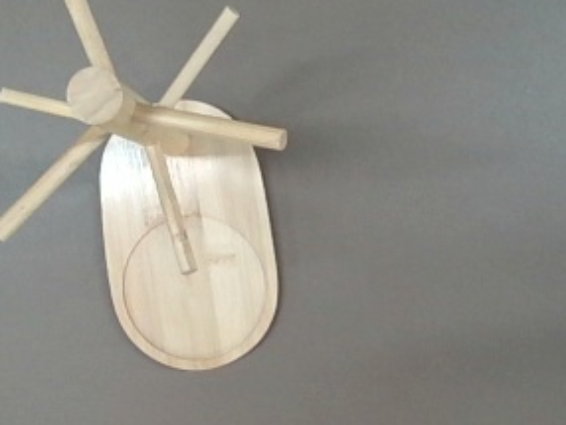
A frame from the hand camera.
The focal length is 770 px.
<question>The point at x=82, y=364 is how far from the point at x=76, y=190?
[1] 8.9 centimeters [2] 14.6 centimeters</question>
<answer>[2]</answer>
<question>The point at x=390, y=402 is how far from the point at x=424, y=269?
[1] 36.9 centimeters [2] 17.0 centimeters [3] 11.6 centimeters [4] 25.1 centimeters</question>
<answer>[3]</answer>
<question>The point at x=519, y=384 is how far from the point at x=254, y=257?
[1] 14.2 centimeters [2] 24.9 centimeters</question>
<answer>[2]</answer>
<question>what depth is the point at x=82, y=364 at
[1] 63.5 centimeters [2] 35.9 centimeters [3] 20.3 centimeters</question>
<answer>[1]</answer>
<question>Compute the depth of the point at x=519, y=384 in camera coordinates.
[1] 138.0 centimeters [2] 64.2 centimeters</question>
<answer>[2]</answer>
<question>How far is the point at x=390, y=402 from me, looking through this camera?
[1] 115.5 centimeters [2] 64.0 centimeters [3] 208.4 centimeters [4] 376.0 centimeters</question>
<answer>[2]</answer>
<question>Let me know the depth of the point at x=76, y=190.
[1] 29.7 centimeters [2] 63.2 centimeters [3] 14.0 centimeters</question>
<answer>[2]</answer>
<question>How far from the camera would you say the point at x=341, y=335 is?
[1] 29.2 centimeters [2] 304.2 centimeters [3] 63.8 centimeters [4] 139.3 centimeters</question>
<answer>[3]</answer>
